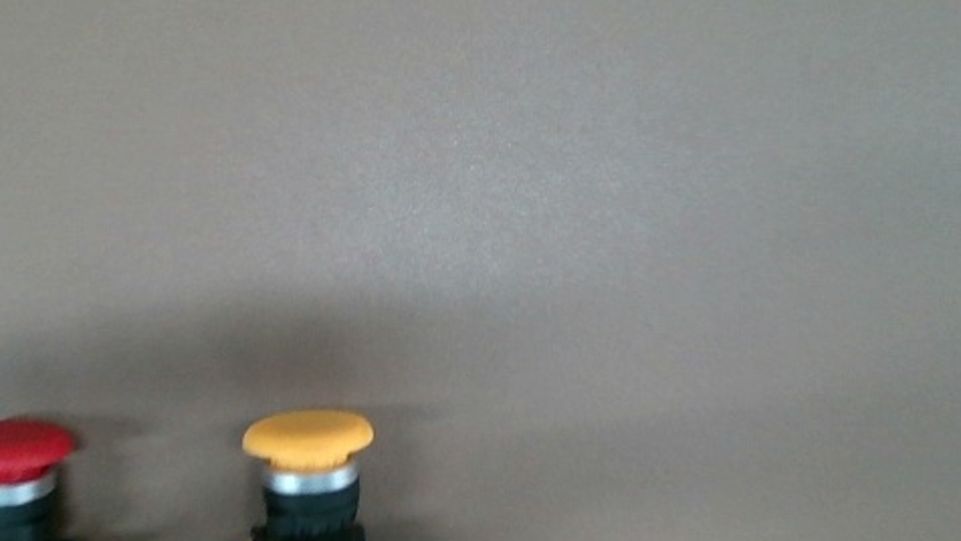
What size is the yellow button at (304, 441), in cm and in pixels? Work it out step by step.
Real size ≈ 3.9 cm
Edge pixels: (243, 446), (372, 436)
Apparent size = √((372 − 243)² + (446 − 436)²) = 129 px
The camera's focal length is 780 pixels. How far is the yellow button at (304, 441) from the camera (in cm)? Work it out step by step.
Distance = focal length × real size / apparent size = 780 × 3.9 / 129 = 23.6 cm
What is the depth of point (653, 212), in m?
0.257
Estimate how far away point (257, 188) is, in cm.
25.2
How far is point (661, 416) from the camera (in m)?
0.263
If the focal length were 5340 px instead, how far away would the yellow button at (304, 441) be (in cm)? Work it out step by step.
Distance = focal length × real size / apparent size = 5340 × 3.9 / 129 = 161.4 cm
